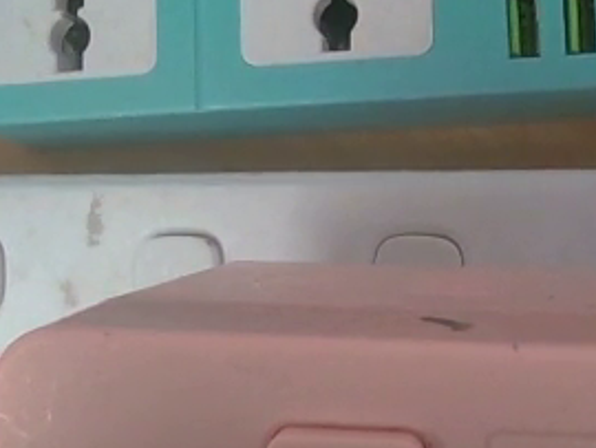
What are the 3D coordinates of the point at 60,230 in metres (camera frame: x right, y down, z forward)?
(-0.042, 0.001, 0.159)

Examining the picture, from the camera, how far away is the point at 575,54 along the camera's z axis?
0.14 m

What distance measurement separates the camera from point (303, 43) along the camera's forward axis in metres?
0.15

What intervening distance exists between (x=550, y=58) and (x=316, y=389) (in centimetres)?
9.3

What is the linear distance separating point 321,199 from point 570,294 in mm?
57

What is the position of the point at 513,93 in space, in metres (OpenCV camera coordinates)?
(0.036, -0.022, 0.143)

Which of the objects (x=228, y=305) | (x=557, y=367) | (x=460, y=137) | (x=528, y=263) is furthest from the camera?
(x=460, y=137)

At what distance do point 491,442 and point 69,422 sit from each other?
1.32 inches

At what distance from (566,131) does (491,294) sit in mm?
80

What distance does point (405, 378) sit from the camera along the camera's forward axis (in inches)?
2.61

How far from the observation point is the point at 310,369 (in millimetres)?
68

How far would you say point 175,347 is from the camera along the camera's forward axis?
2.74 inches

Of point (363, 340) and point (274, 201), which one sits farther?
point (274, 201)

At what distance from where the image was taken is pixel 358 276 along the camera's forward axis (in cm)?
11.6

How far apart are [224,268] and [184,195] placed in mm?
35

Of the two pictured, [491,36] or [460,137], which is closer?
[491,36]

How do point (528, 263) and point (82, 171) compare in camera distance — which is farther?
point (82, 171)

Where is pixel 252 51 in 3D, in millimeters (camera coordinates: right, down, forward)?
(-8, -30, 152)

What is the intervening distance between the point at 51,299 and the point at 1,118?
35 mm

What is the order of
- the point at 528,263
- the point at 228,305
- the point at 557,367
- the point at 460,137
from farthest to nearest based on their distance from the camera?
the point at 460,137
the point at 528,263
the point at 228,305
the point at 557,367

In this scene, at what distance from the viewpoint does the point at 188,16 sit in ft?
0.51

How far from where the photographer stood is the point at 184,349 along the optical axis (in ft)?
0.23

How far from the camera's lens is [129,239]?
0.16 m
